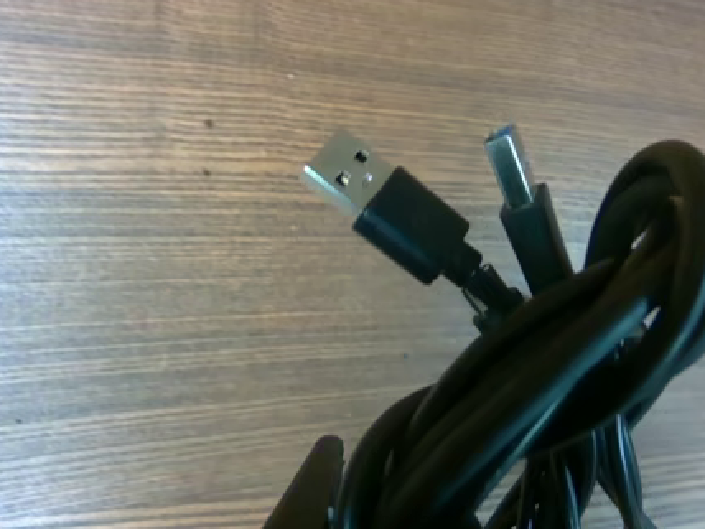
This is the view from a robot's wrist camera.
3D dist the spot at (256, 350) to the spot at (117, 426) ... 2 in
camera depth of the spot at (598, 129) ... 10 in
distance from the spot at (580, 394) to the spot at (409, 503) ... 1 in
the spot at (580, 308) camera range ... 3 in
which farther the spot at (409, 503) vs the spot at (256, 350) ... the spot at (256, 350)
